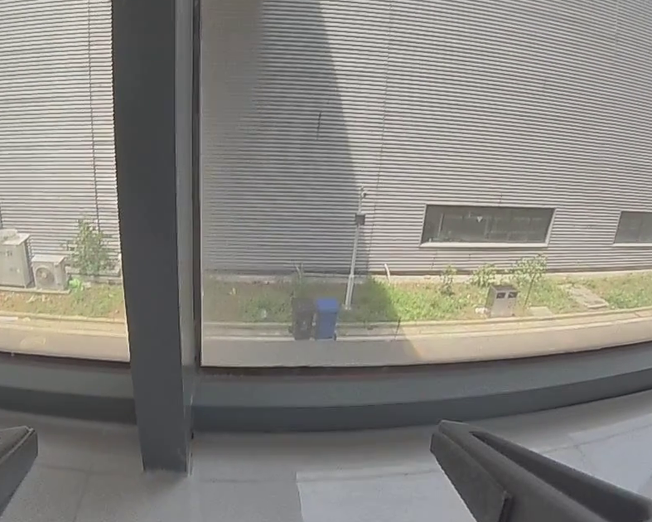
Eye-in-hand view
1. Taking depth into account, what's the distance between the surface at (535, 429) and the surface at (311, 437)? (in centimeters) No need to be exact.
39 centimeters
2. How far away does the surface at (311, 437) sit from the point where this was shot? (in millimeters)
652 millimeters
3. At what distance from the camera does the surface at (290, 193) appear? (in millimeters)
580 millimeters
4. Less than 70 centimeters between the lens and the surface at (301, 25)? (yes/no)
yes
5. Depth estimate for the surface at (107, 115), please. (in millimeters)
497 millimeters
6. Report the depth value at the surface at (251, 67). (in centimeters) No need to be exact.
50 centimeters
